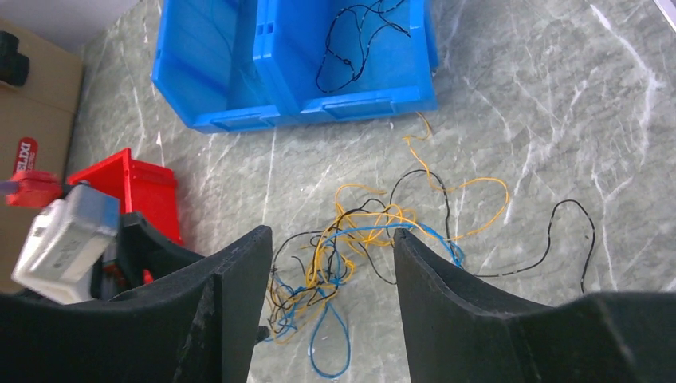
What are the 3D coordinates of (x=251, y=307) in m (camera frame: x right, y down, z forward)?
(-0.031, 0.040, 0.117)

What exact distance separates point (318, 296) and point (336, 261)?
4.4 cm

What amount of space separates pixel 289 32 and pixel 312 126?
0.369 ft

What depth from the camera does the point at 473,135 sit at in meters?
0.353

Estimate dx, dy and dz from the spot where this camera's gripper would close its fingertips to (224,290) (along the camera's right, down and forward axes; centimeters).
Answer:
(-2.6, 0.8, -5.8)

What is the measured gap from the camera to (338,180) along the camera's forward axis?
40.2cm

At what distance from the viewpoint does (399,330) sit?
13.69 inches

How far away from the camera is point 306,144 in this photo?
427 millimetres

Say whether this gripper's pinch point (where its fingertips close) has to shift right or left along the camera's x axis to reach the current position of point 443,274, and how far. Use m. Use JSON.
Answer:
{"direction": "right", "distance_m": 0.032}

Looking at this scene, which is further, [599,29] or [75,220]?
[599,29]

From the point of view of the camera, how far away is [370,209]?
38.2cm

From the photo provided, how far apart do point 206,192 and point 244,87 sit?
0.507ft

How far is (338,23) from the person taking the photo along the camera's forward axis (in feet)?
1.424

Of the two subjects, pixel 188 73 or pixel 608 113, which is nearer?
pixel 608 113

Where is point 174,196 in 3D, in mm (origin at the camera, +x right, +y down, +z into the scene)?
(-242, 10, 492)

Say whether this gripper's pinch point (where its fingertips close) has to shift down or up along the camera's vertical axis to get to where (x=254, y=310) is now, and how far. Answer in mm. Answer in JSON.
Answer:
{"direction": "down", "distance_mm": 23}

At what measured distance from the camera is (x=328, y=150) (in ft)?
1.357

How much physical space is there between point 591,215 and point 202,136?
476 mm

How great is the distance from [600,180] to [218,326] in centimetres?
34.2

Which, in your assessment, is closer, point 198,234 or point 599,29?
point 599,29

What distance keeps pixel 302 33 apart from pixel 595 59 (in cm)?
29.4

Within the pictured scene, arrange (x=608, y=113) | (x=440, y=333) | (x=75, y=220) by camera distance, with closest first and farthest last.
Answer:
1. (x=440, y=333)
2. (x=75, y=220)
3. (x=608, y=113)

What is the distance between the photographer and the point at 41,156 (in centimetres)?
56.2

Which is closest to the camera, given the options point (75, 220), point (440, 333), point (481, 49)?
point (440, 333)

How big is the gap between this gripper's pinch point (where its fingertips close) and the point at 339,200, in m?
0.248

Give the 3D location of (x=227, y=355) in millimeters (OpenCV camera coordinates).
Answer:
(-32, 45, 94)

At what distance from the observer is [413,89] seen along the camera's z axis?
325mm
